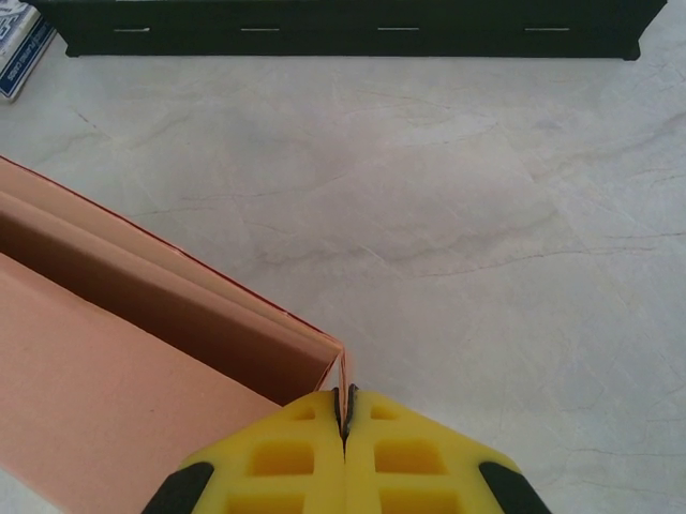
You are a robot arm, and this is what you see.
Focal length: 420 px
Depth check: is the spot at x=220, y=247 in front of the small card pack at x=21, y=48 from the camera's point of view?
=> yes
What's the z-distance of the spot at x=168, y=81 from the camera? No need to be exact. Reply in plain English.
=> The camera depth at the spot at x=168, y=81 is 26 centimetres.
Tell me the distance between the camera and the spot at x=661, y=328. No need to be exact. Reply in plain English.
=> The depth of the spot at x=661, y=328 is 19 centimetres.
